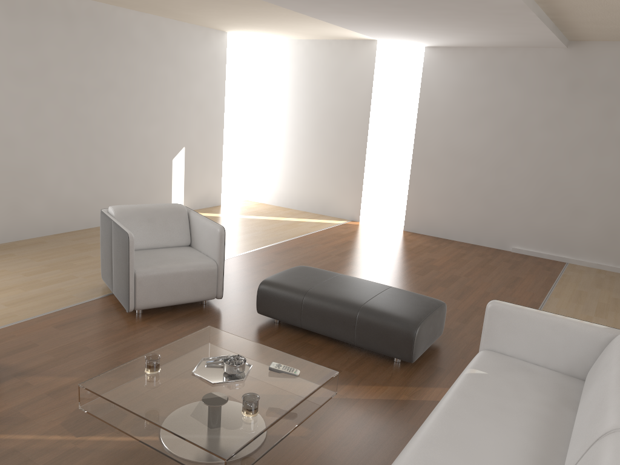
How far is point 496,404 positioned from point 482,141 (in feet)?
16.6

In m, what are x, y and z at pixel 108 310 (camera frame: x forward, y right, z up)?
(4.11, -1.55, -0.60)

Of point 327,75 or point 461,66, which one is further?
point 327,75

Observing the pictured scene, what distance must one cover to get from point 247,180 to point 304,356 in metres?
5.78

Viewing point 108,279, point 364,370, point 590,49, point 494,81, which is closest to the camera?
point 364,370

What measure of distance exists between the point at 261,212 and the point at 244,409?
19.6ft

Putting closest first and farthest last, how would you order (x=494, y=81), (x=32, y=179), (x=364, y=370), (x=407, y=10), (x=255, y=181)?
(x=364, y=370) < (x=407, y=10) < (x=32, y=179) < (x=494, y=81) < (x=255, y=181)

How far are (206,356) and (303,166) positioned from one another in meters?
5.81

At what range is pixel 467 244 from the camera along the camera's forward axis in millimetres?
7159

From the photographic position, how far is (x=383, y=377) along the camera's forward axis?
3413 mm

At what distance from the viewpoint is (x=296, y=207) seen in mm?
8590

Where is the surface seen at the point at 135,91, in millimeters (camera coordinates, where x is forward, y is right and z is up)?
(6688, -2176, 1761)

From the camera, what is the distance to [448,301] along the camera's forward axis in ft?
16.1

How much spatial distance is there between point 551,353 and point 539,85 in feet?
15.0

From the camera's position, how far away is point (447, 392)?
8.38ft

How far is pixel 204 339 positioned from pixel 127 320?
117cm

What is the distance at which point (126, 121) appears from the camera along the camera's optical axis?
667 centimetres

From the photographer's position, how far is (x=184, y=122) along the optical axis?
750cm

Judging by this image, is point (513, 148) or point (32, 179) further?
point (513, 148)

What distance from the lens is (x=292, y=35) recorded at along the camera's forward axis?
25.2 feet

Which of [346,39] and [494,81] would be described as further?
[346,39]

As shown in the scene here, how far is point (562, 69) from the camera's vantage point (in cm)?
631

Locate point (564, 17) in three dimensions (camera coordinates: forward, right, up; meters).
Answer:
(4.87, 2.31, 1.95)
